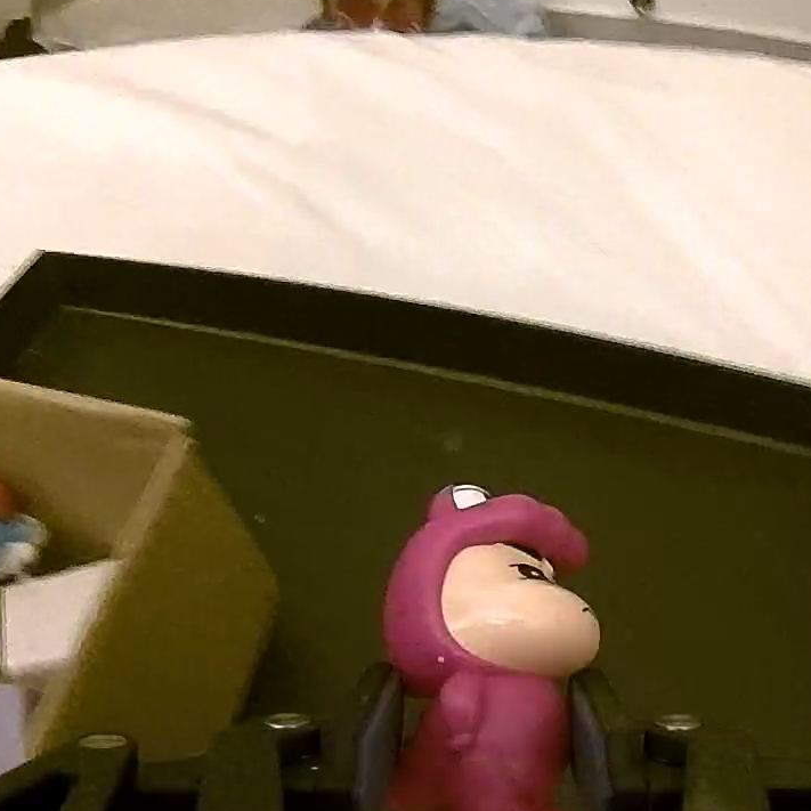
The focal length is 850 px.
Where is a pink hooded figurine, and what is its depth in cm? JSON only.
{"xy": [484, 631], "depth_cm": 12.4}
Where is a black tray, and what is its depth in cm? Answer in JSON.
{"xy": [781, 574], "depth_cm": 28.9}
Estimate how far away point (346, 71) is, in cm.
48.7
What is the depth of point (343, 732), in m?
0.102
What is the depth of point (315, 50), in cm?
50.4
